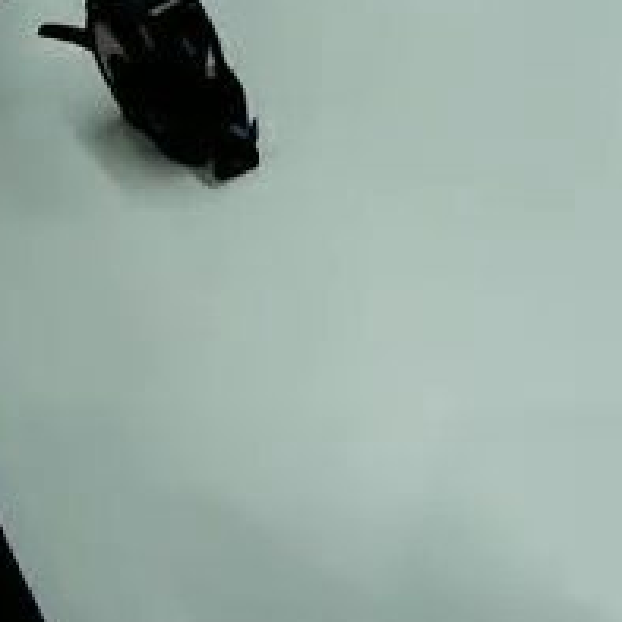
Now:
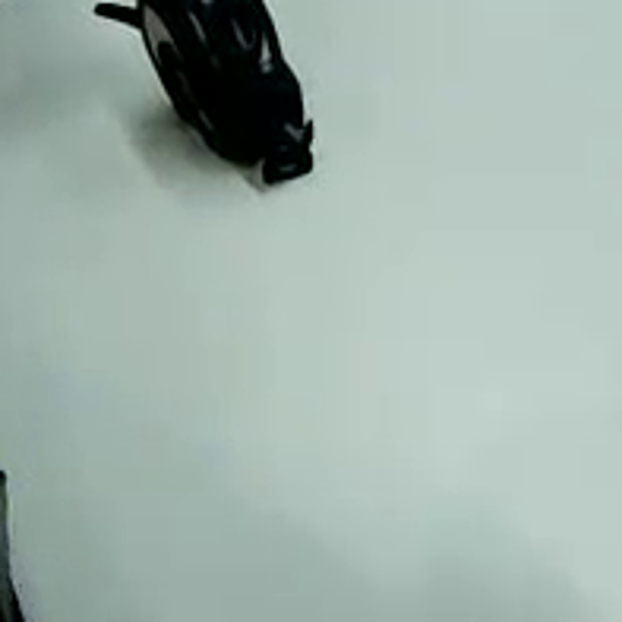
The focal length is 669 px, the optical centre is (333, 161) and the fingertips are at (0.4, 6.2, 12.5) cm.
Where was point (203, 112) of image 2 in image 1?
[154, 118]
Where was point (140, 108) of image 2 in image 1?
[91, 119]
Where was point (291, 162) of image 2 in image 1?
[239, 159]
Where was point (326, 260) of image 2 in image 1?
[281, 258]
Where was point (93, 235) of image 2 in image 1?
[50, 242]
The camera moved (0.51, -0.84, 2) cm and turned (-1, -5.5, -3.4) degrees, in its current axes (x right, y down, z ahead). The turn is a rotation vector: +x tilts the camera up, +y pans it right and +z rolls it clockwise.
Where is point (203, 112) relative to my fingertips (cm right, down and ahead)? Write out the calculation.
Match in image 1: (154, 118)
Lens distortion: too large to triangulate
Estimated depth ≈ 28.9 cm
Right of the camera = (x - centre x) × depth / focal length = (203 - 333) × 28.9 / 669 = -5.6 cm
Down from the camera = (y - centre y) × depth / focal length = (112 - 161) × 28.9 / 669 = -2.1 cm
Offset = (right, down, depth) - fingertips = (-5.6, -2.1, 28.9) - (0.4, 6.2, 12.5) = (-6.0, -8.3, 16.4) cm
Between the fingers? no
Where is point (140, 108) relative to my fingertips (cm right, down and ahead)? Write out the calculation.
Match in image 1: (91, 119)
Lens distortion: too large to triangulate
Estimated depth ≈ 35.5 cm
Right of the camera ≈ -10.5 cm
Down from the camera ≈ -2.9 cm
Offset = (right, down, depth) - fingertips = (-10.5, -2.9, 35.5) - (0.4, 6.2, 12.5) = (-10.9, -9.1, 23.0) cm
Between the fingers? no
